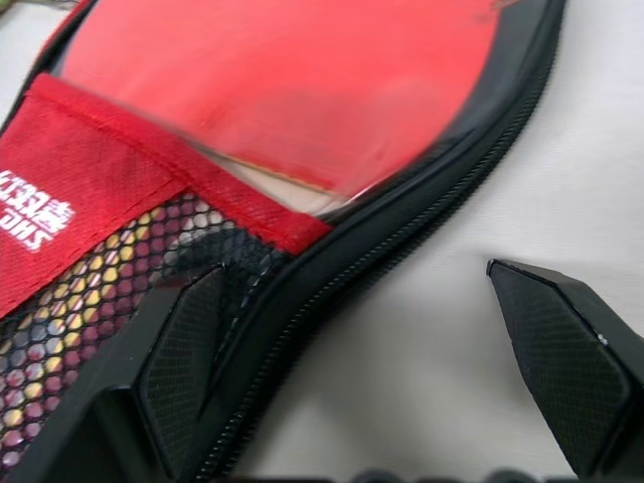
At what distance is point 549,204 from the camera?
107 mm

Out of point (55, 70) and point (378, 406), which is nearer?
point (378, 406)

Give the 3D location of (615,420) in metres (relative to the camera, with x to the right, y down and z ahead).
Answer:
(0.046, 0.028, 0.061)

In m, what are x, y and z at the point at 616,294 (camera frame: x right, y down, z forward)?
(0.075, 0.013, 0.098)

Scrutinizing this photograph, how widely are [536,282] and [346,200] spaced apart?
1.80 inches

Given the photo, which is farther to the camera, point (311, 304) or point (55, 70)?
point (55, 70)

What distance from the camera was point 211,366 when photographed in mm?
88

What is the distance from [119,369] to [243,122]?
8.1cm

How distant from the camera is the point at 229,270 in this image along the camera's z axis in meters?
0.10

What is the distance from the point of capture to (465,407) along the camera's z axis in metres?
0.10

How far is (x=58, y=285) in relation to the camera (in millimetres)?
106

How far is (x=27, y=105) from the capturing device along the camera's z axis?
137 millimetres

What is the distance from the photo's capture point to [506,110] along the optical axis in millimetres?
104

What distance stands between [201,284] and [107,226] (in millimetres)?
46

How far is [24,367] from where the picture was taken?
0.10 meters

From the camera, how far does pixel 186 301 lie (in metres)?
0.07

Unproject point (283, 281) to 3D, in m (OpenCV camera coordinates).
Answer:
(-0.008, 0.009, 0.093)

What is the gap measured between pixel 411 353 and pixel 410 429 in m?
0.02

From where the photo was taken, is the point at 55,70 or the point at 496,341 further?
the point at 55,70

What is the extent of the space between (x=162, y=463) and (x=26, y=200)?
3.68 inches

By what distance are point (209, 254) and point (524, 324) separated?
75mm
